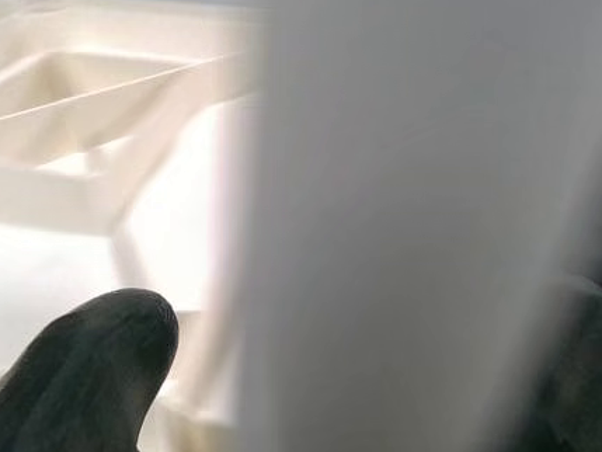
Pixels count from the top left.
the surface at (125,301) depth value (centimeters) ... 8
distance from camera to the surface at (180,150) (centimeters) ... 30
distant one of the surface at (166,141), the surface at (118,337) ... surface at (166,141)
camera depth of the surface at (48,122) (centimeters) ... 30
